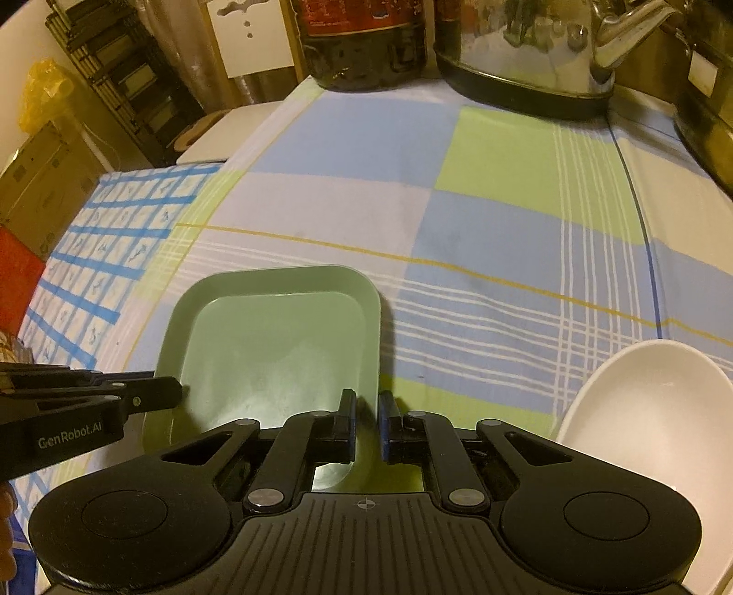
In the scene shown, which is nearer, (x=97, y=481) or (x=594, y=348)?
(x=97, y=481)

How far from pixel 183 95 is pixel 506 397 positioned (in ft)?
7.378

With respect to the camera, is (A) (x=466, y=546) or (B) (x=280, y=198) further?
(B) (x=280, y=198)

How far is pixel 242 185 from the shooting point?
0.283m

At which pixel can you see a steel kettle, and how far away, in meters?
[526, 46], 0.225 meters

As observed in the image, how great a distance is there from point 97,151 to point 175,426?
70.84 inches

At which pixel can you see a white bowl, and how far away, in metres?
(642, 412), 0.109 metres

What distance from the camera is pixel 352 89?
1.121 feet

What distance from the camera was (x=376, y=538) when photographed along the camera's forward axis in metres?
0.047

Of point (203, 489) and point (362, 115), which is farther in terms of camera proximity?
point (362, 115)

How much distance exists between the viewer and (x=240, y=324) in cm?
18.9

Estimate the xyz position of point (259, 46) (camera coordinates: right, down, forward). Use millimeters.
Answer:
(-387, -993, 919)

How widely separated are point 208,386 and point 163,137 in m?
2.022

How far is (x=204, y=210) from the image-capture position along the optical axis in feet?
0.901

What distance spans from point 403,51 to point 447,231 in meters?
0.258

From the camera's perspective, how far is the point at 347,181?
0.261m

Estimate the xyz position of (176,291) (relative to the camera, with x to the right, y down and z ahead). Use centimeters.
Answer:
(-14.3, -1.9, 23.2)

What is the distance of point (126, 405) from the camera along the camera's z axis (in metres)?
0.137

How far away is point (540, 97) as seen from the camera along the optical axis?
259 millimetres

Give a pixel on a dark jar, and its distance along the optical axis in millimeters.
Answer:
(361,41), 282 millimeters
